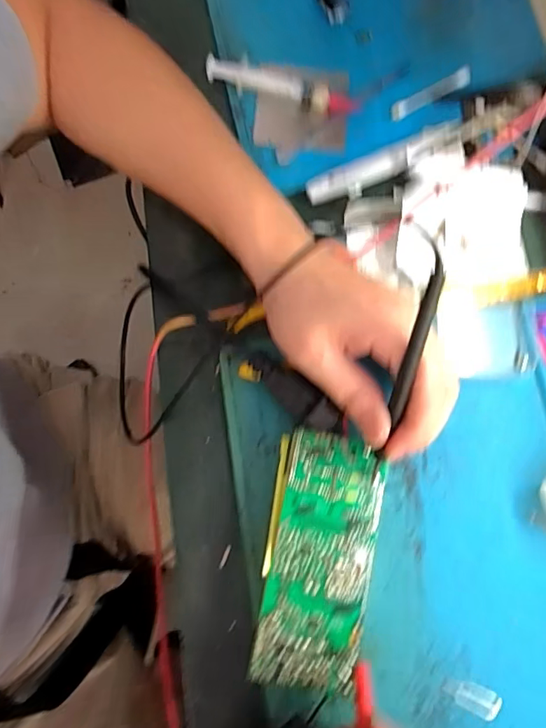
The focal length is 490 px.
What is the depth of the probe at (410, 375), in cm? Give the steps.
Opposite edges: (441, 257), (374, 476)
Real size ≈ 11.4 cm
Size in pixels = √((441 − 374)² + (476 − 257)²) = 229 px
Depth = focal length × real size / size in pixels = 490 × 11.4 / 229 = 24.4 cm
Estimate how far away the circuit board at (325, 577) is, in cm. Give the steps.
Opposite edges: (336, 435), (300, 687)
Real size ≈ 14.7 cm
Size in pixels = √((336 − 300)² + (687 − 435)²) = 255 px
Depth = focal length × real size / size in pixels = 490 × 14.7 / 255 = 28.2 cm
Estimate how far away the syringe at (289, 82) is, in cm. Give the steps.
Opposite edges: (205, 63), (355, 108)
Real size ≈ 11.6 cm
Size in pixels = √((355 − 205)² + (108 − 63)²) = 157 px
Depth = focal length × real size / size in pixels = 490 × 11.6 / 157 = 36.2 cm
